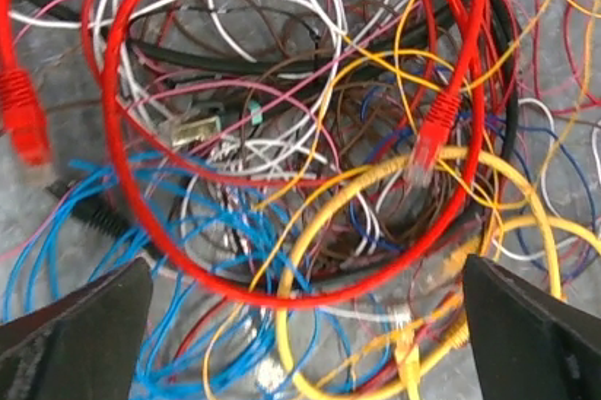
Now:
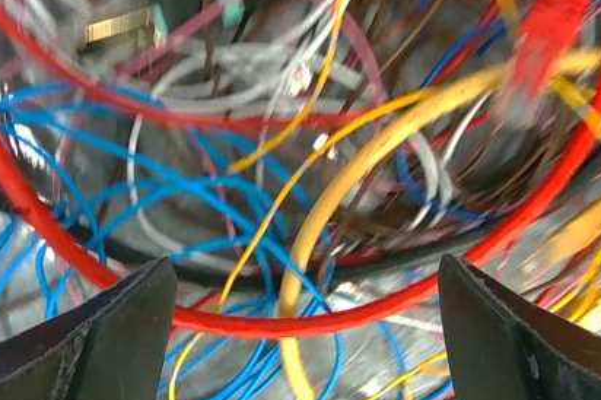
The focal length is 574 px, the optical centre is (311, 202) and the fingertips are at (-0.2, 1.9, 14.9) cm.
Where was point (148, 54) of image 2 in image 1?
[207, 142]
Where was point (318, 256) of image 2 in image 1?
[302, 268]
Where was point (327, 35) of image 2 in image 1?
[309, 134]
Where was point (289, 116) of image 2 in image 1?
[286, 179]
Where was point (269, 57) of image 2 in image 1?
[274, 146]
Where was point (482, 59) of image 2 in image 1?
[397, 149]
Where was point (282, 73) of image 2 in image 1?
[283, 155]
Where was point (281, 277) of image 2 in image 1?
[278, 283]
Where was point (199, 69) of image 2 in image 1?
[235, 151]
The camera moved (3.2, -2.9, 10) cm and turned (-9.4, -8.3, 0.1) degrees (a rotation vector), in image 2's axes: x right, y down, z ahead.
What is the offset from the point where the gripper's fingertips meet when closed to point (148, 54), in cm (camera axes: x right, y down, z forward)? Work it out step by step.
In image 1: (207, 142)
Lens distortion: small
With the camera's turn undone = (207, 142) rotated by (9.4, 8.3, -0.1) degrees = (289, 46)
Shift in x = 289 - 148 = 141 px
Pixels from centre = 289 - 311 = -22 px
Depth = (focal length * move right - pixels from centre * move ahead) / shift = (574 * 3.2 - (-22) * 10) / 141 = (1836.8 - (-220)) / 141 = 2056.8 / 141 = 14.6 cm
Right of the camera = (x - centre x) * depth / focal length = (148 - 311) * 14.6 / 574 = -4.1 cm
Down from the camera = (y - centre y) * depth / focal length = (54 - 202) * 14.6 / 574 = -3.8 cm
Offset = (right, down, depth) - fingertips = (-4.1, -3.8, 14.6) - (-0.2, 1.9, 14.9) = (-3.9, -5.7, -0.3) cm
Between the fingers? no
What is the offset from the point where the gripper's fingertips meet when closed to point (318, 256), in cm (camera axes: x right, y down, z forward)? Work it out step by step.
In image 1: (302, 268)
Lens distortion: small
With the camera's turn undone = (302, 268) rotated by (9.4, 8.3, -0.1) degrees = (386, 173)
Shift in y = 173 - 256 = -83 px
Pixels from centre = 173 - 202 = -29 px
Depth = (focal length * move down - pixels from centre * move ahead) / shift = (574 * (-2.9) - (-29) * 10) / (-83) = (-1664.6 - (-290)) / (-83) = -1374.6 / (-83) = 16.6 cm
Right of the camera = (x - centre x) * depth / focal length = (318 - 311) * 16.6 / 574 = 0.2 cm
Down from the camera = (y - centre y) * depth / focal length = (256 - 202) * 16.6 / 574 = 1.6 cm
Offset = (right, down, depth) - fingertips = (0.2, 1.6, 16.6) - (-0.2, 1.9, 14.9) = (0.4, -0.3, 1.7) cm
Between the fingers? maybe
